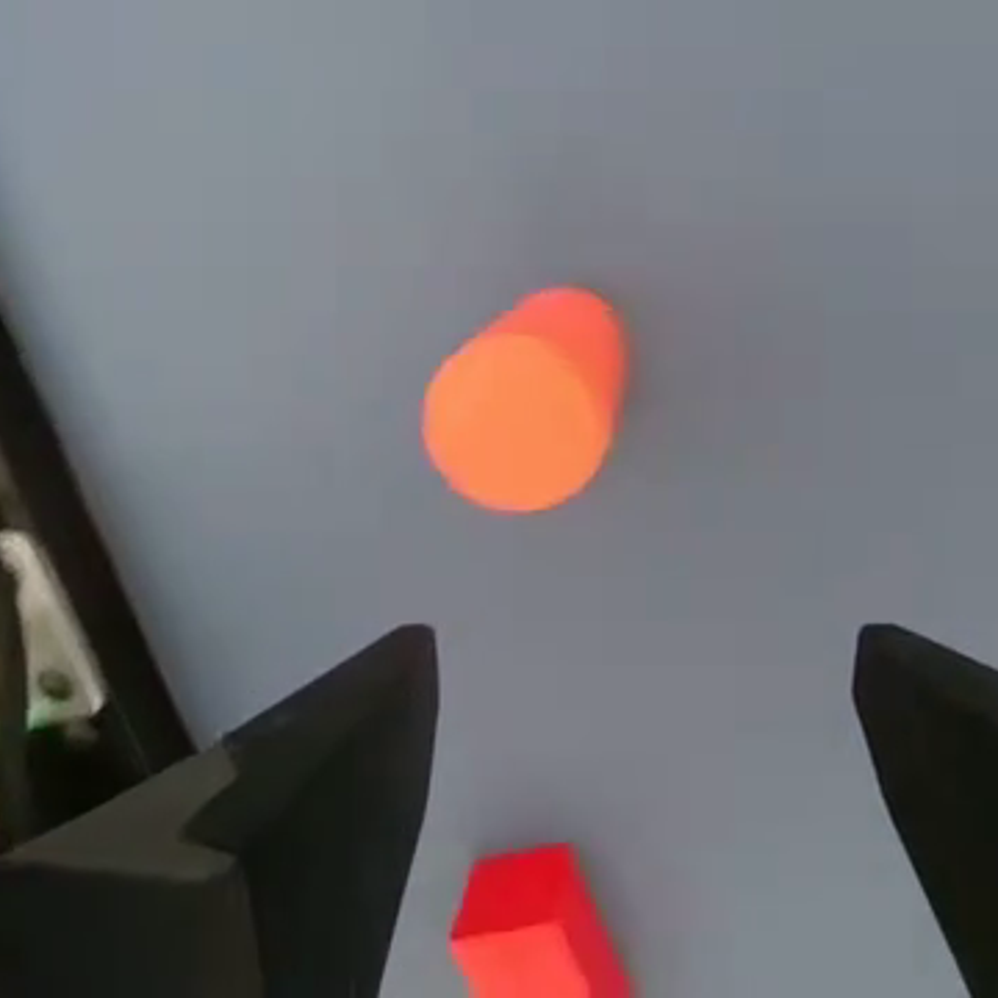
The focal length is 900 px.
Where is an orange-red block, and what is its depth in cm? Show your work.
Pixel: (525, 403)
Edge pixels: (480, 332), (594, 475)
Apparent size = √((594 - 480)² + (475 - 332)²) = 183 px
Real size ≈ 2.9 cm
Distance = focal length × real size / apparent size = 900 × 2.9 / 183 = 14.3 cm
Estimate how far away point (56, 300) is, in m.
0.210
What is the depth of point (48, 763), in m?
0.222
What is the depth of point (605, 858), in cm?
24.5
